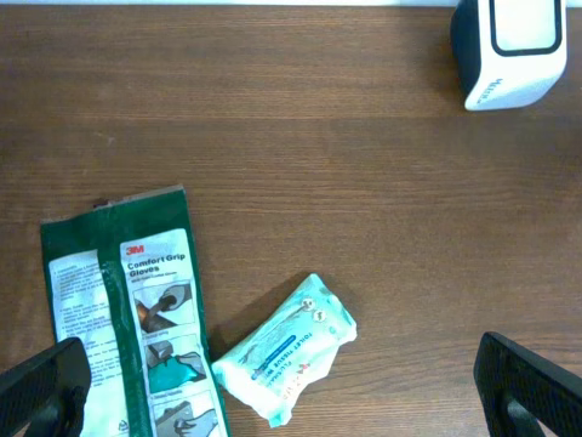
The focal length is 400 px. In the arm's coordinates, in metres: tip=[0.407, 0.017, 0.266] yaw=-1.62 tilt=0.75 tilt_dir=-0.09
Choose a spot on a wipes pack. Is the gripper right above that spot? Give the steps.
Wipes pack: pixel (281, 358)
Going straight down, the gripper lands at: (270, 342)
Offset right in the picture ≈ 0.010 m
Offset up in the picture ≈ -0.012 m
Picture right, in the arm's axes = (cos(yaw), sin(yaw)) = (cos(-1.62), sin(-1.62)) = (-0.049, -0.999)
Picture up, in the arm's axes = (-sin(yaw), cos(yaw)) = (0.999, -0.049)
Move = offset right * picture right + offset up * picture up = 0.010 * (-0.049, -0.999) + (-0.012) * (0.999, -0.049) = (-0.012, -0.009) m
New position = tip + move = (0.407, 0.017) + (-0.012, -0.009) = (0.395, 0.008) m
Distance to move = sqrt((-0.012)^2 + (-0.009)^2) = 0.015 m
Lined up (within 0.02 m)? 0.015 < 0.02, so yes
